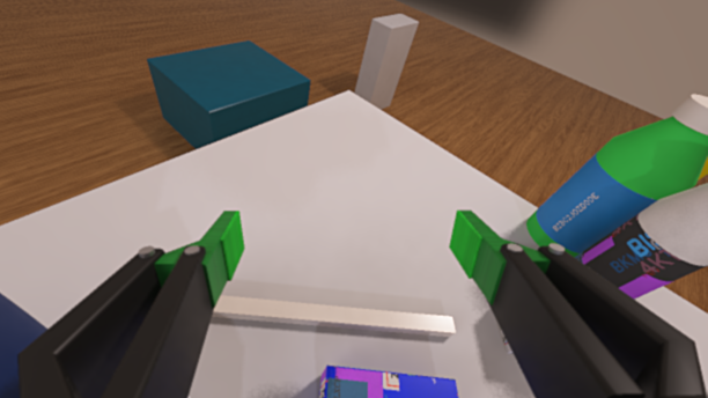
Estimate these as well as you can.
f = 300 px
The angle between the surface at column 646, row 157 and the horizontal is 61°.
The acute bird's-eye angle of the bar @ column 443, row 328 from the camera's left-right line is 1°.
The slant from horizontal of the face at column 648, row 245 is 90°.
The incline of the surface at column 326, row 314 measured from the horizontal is 0°.
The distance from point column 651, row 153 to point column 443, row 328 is 187 millimeters.
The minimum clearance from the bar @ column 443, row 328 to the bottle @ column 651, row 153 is 139 millimeters.
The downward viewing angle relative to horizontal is 46°.
